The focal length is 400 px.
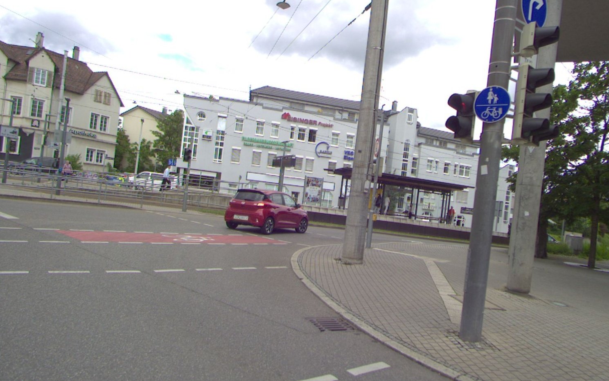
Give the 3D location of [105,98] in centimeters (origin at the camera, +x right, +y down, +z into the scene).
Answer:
(-2323, -1039, 4913)

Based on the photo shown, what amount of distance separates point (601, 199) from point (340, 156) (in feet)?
103

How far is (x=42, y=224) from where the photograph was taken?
9996mm

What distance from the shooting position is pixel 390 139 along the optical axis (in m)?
49.8

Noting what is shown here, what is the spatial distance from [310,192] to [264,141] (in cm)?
1699

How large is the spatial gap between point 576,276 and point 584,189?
4831 mm

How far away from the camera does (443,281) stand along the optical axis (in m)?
7.95

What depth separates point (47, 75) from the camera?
142 ft

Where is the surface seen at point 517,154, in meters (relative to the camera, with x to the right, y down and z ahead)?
(9.38, -1.52, 17.23)

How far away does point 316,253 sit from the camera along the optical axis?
10.2m

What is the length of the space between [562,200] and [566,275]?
17.8 feet

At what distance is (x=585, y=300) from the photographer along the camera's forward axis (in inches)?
307

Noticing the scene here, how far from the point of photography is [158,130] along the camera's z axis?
59861 millimetres

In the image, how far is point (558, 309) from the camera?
21.0ft

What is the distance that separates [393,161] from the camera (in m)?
48.7

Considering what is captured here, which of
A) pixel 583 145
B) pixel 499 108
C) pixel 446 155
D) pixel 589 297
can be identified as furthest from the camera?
pixel 446 155

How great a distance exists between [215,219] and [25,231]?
9.00 metres

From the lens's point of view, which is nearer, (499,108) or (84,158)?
(499,108)

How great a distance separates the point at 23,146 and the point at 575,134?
4800cm

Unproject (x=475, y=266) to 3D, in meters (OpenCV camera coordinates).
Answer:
(4.82, 2.07, 11.06)

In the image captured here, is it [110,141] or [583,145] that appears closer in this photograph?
[583,145]

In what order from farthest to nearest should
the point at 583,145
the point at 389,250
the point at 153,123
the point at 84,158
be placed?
the point at 153,123
the point at 84,158
the point at 583,145
the point at 389,250

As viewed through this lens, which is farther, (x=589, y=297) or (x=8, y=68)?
(x=8, y=68)
